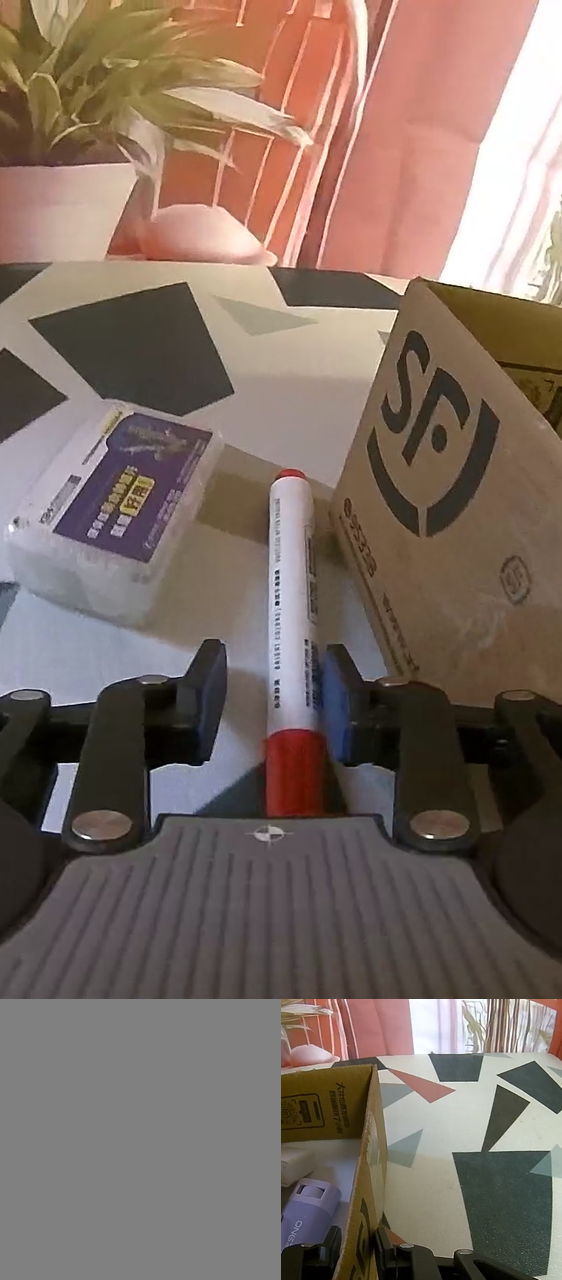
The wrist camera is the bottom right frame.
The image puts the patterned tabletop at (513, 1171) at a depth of 0.28 m.
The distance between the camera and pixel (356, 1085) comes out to 0.26 m.
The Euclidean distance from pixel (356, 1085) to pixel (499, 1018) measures 0.46 m.
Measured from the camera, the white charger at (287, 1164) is 0.23 m away.
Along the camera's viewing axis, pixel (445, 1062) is 0.50 m out.
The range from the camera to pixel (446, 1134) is 0.33 m.
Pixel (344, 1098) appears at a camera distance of 0.27 m.
